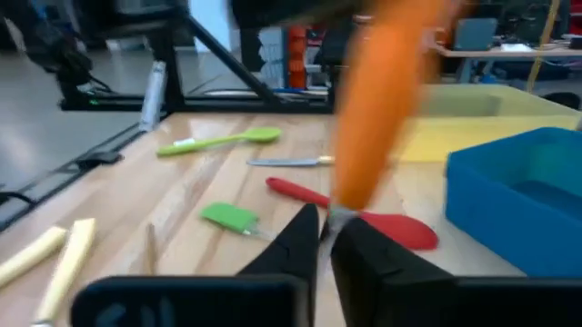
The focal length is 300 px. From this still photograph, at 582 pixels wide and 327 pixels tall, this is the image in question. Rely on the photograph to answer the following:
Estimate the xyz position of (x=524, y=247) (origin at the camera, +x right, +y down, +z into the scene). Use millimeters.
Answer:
(188, 68, 237)

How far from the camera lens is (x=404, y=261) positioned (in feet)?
0.209

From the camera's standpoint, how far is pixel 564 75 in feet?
8.284

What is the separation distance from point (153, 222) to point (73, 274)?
0.270 feet

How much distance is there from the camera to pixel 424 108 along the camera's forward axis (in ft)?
1.825

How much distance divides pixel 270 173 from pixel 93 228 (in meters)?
0.210

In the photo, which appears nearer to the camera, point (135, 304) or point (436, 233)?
point (135, 304)

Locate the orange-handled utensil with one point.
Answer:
(382, 100)

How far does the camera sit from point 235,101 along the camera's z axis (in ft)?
2.167

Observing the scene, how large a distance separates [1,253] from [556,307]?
39.9 cm

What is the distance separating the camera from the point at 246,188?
37.2cm

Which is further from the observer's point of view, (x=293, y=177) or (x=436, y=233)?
(x=293, y=177)

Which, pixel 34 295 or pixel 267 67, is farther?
pixel 267 67

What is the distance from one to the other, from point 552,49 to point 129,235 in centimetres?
249.7

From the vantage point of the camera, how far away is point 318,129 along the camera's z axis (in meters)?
0.545

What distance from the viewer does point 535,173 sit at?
1.181ft

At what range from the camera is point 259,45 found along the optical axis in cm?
253.6

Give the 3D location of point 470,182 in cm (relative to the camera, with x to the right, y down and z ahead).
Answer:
(16.2, 1.6, 26.5)
